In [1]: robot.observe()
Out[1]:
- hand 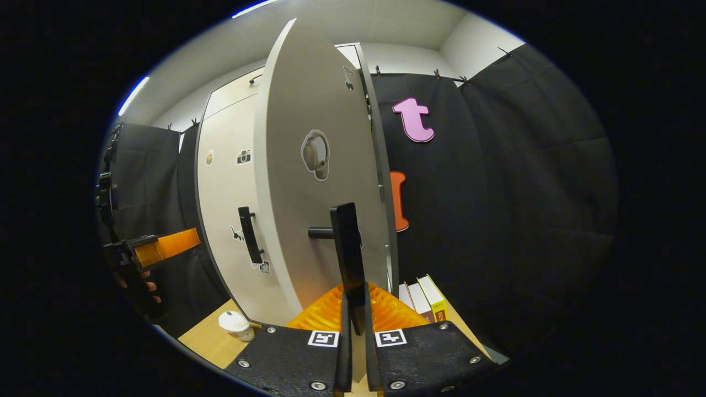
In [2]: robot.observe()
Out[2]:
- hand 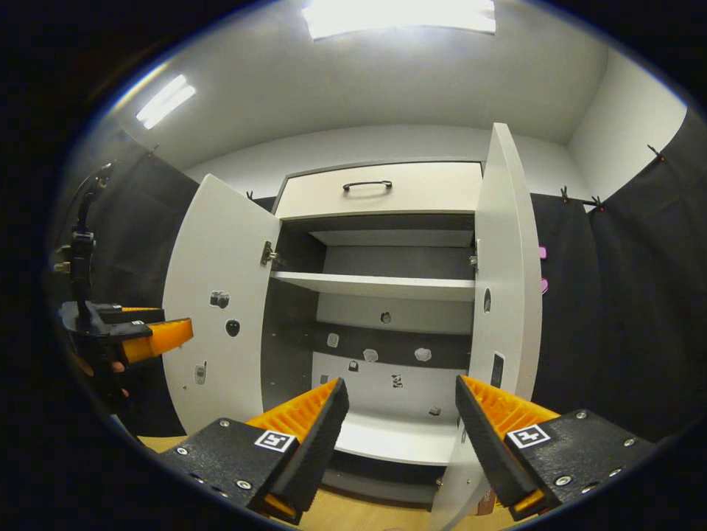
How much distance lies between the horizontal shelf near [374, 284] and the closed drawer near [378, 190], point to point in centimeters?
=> approx 9.1 cm
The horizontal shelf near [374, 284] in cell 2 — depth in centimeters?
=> It's 16.8 cm away.
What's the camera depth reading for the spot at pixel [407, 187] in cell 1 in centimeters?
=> Roughly 30.6 cm.
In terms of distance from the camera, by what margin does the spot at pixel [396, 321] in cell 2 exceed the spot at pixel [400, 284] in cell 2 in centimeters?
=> The gap is 9.0 cm.
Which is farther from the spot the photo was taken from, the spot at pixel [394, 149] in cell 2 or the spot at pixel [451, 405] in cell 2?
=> It's the spot at pixel [394, 149] in cell 2.
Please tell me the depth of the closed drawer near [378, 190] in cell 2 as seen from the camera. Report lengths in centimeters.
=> That's 19.1 cm.
